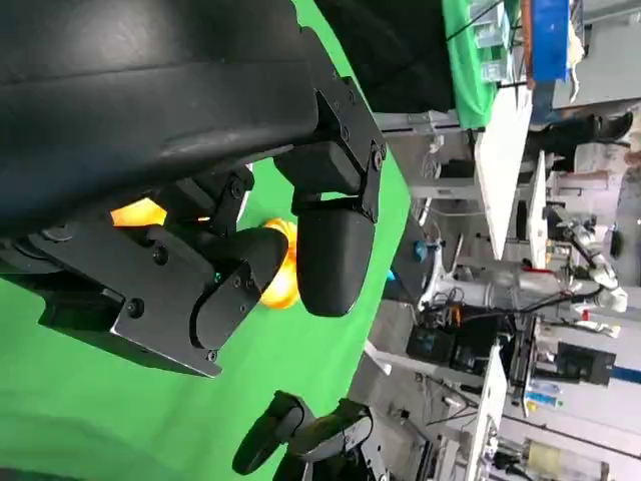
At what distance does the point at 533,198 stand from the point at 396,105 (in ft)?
5.60

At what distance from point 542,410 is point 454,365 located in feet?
3.11

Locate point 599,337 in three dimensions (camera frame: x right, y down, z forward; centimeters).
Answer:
(192.6, 67.3, 274.7)

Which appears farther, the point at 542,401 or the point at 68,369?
the point at 542,401

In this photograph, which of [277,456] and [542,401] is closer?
[277,456]

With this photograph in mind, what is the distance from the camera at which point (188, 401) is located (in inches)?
15.74

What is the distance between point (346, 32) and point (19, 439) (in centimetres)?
93.7

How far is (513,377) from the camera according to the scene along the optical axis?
9.431 ft

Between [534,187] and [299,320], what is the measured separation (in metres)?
2.29

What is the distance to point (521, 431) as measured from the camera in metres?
2.85

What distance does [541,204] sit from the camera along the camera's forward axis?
8.399 ft

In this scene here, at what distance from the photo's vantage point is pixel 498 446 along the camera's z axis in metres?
1.72

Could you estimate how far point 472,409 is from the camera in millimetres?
3170

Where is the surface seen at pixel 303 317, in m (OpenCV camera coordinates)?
(-0.031, 0.105, 0.552)

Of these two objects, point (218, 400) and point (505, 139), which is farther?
point (505, 139)

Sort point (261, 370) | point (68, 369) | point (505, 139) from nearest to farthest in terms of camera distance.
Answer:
point (68, 369) < point (261, 370) < point (505, 139)

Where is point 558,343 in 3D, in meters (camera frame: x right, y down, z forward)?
(1.654, 0.723, 2.783)

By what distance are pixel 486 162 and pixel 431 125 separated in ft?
0.72

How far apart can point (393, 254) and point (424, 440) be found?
2.65 m

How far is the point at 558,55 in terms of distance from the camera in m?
0.89

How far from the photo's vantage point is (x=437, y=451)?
2.83 metres

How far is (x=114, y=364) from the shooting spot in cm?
33.4

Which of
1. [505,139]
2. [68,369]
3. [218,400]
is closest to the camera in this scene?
[68,369]
